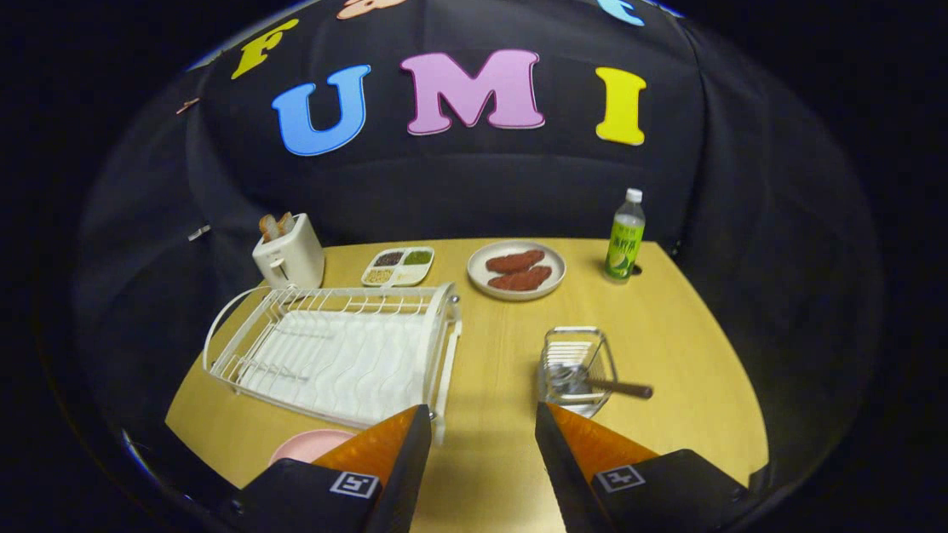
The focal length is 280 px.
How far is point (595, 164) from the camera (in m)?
0.639
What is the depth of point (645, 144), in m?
0.579
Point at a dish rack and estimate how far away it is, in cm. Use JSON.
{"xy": [336, 352], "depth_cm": 40.6}
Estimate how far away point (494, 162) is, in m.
0.641
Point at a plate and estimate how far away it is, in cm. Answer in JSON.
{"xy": [503, 248], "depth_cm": 63.4}
